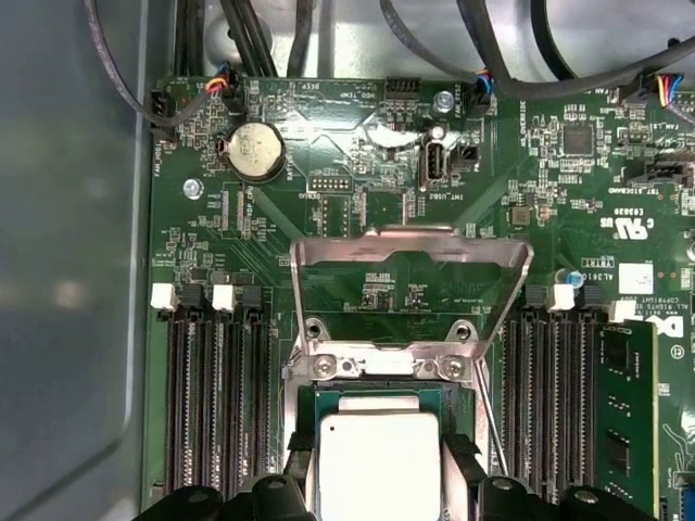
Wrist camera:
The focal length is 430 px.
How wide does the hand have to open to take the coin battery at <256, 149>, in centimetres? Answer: 2.2 centimetres
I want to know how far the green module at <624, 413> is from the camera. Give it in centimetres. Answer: 14.0 centimetres
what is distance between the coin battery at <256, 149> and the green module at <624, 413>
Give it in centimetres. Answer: 15.5 centimetres
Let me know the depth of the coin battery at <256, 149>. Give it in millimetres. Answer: 157 millimetres
